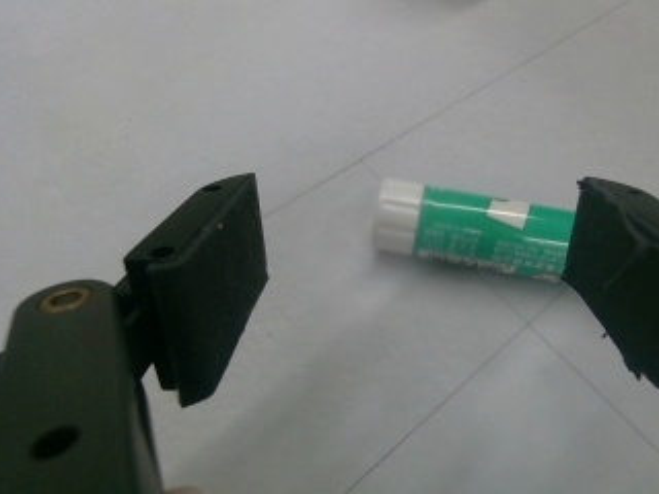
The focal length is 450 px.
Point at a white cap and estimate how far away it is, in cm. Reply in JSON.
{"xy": [400, 196], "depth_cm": 15.1}
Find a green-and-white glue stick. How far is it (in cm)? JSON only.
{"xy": [458, 227], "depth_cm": 14.8}
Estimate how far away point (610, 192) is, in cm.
9.6
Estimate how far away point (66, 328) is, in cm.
6.6
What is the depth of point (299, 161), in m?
0.186
